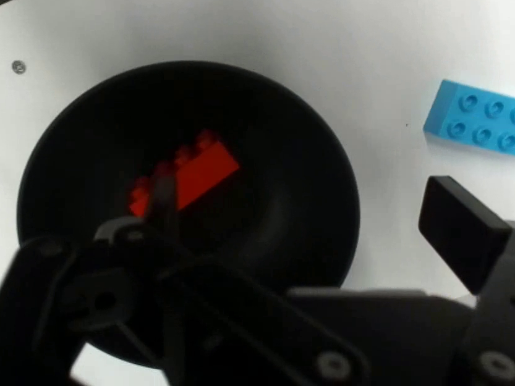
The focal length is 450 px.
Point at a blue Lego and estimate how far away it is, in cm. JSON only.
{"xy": [483, 119], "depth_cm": 26.1}
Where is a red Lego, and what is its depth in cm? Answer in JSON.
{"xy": [201, 170], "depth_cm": 25.6}
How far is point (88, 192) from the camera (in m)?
0.257
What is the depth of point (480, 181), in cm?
29.5
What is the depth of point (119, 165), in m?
0.261
